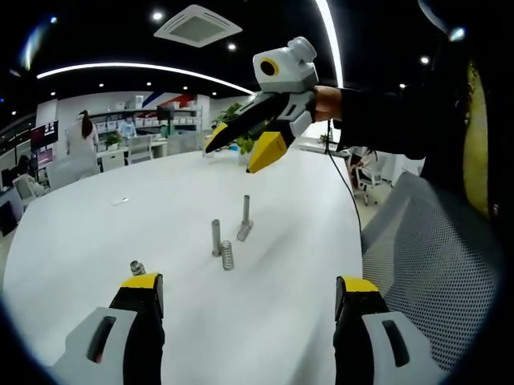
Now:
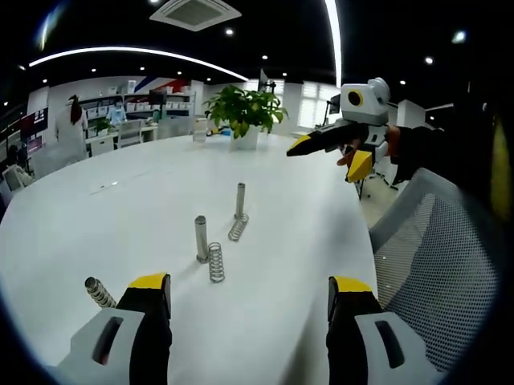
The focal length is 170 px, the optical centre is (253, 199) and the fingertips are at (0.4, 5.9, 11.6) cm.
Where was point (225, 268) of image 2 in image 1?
[235, 263]
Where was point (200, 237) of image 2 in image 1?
[215, 235]
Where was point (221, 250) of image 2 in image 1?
[231, 248]
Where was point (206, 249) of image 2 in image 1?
[220, 245]
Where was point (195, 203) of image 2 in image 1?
[206, 211]
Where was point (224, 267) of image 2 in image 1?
[234, 262]
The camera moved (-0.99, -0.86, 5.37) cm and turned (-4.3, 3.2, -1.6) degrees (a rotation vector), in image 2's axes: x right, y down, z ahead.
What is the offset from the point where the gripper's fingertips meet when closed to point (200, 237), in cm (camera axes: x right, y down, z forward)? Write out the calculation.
In image 1: (215, 235)
Lens distortion: small
Corrected for the turn = (215, 235) rotated by (4.3, -3.2, 1.6) degrees = (205, 221)
Parallax in y = 221 - 237 = -16 px
Pixels from centre = 221 - 199 = 22 px
Depth = (focal length × move down - pixels from centre × move ahead) / parallax = (170 × (-0.86) - 22 × 5.37) / (-16) = (-146.2 - 118.14) / (-16) = -264.34 / (-16) = 16.5 cm
Right of the camera ≈ -5.4 cm
Down from the camera ≈ 3.8 cm
Offset = (right, down, depth) - fingertips = (-5.4, 3.8, 16.5) - (0.4, 5.9, 11.6) = (-5.8, -2.1, 4.9) cm
Would closing now pinch that exact spot? no
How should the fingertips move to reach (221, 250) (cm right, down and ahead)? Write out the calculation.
In image 1: (231, 248)
Lens distortion: small
Corrected for the turn = (231, 248) rotated by (4.3, -3.2, 1.6) degrees = (221, 234)
Parallax in y = 234 - 250 = -16 px
Pixels from centre = 234 - 199 = 35 px
Depth = (focal length × move down - pixels from centre × move ahead) / parallax = (170 × (-0.86) - 35 × 5.37) / (-16) = (-146.2 - 187.95) / (-16) = -334.15 / (-16) = 20.9 cm
Right of the camera ≈ -4.1 cm
Down from the camera ≈ 6.6 cm
Offset = (right, down, depth) - fingertips = (-4.1, 6.6, 20.9) - (0.4, 5.9, 11.6) = (-4.5, 0.7, 9.3) cm
Would closing now pinch that exact spot? no
